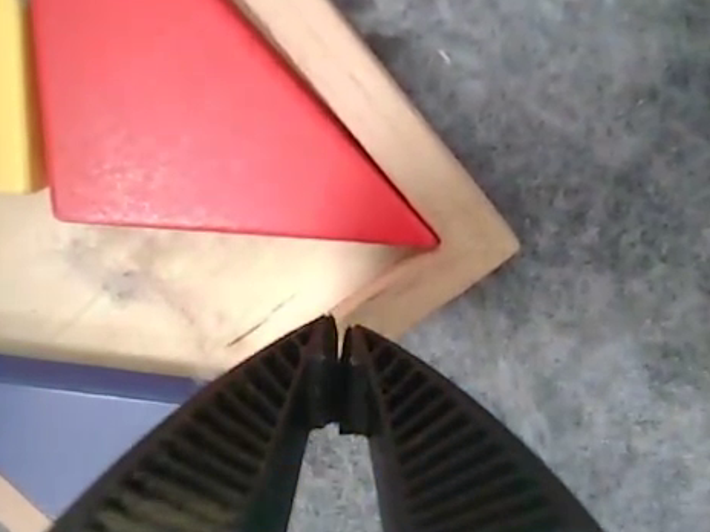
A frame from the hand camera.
| spatial distance the spot at pixel <435, 485> to the spot at pixel <517, 523> (inches) | 0.4 |
| depth at the spot at pixel <517, 523> (inches) | 3.3 |
| closer to viewer the spot at pixel <551, 81> vs the spot at pixel <611, 439> | spot at pixel <551, 81> |
| d(the spot at pixel <551, 81>, the spot at pixel <521, 86>) (inches) | 0.2 |
| line length the spot at pixel <208, 133> to the spot at pixel <221, 274> (inches) | 1.4 |
